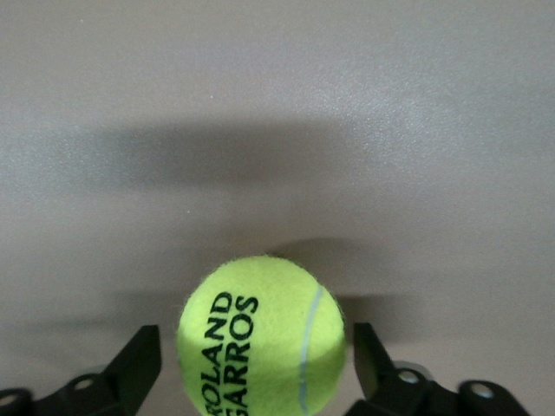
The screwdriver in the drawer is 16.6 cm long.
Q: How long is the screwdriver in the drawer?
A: The screwdriver in the drawer is 16.6 cm long.
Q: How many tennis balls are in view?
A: One tennis ball.
Q: Can you tell how far the surface at (518, 54) is from the camera (m)? Tell me briefly.
A: Estimated at 0.138 m.
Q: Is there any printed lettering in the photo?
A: Yes, there is printed lettering in the photo.
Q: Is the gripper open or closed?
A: The gripper is open.
Q: Who's farther from the camera here, the surface at (260, 117) or the ball at (261, 333)? Answer in a sentence.
A: That would be the surface at (260, 117).
